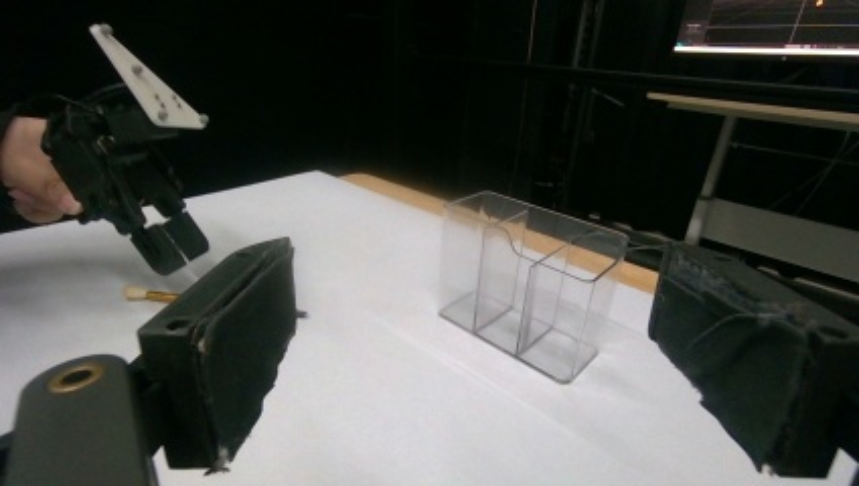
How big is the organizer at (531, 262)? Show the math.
Actual size ≈ 12.8 cm
Edges: (445, 261), (607, 313)
Size in the image = sqrt((607 - 445)^2 + (313 - 261)^2) = 170 px
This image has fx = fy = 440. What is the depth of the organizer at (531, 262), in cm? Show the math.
Distance = focal length * actual size / size in the image = 440 * 12.8 / 170 = 33.1 cm
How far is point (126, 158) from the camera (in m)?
0.34
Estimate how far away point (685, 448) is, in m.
0.27
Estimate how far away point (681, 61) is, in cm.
154.7
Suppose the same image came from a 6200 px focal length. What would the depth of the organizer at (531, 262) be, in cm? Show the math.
Distance = focal length * actual size / size in the image = 6200 * 12.8 / 170 = 466.8 cm
